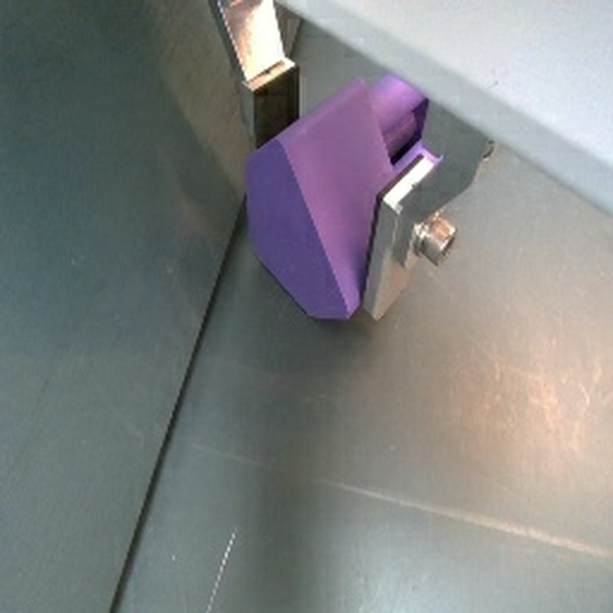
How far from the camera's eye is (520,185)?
0.633 ft

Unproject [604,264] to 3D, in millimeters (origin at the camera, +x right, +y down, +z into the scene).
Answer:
(141, -15, 171)

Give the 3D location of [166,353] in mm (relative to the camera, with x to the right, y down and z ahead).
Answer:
(-46, 11, 129)

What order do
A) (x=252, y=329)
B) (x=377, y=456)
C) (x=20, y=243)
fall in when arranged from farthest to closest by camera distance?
(x=252, y=329), (x=377, y=456), (x=20, y=243)

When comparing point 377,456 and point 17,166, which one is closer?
point 17,166

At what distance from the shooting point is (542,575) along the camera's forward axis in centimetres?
11.6

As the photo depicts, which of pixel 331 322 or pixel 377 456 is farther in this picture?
pixel 331 322

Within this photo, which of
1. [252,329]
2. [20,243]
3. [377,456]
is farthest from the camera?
[252,329]

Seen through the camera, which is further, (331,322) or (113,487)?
(331,322)

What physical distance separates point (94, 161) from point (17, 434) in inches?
2.58

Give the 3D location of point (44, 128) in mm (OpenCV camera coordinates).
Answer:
(-76, -40, 111)

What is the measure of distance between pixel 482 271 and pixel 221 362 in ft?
0.39

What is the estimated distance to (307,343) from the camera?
0.492 ft

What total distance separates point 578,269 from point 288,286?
133mm

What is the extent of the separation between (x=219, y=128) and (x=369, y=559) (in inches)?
5.59

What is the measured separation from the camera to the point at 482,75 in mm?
60

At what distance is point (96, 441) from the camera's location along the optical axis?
4.24 inches

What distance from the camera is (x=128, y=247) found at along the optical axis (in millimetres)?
125

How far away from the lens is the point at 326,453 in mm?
131

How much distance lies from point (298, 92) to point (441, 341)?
9.6cm

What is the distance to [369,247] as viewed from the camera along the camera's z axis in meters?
0.13

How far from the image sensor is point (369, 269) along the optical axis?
13.1 centimetres

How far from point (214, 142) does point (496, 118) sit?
128 millimetres
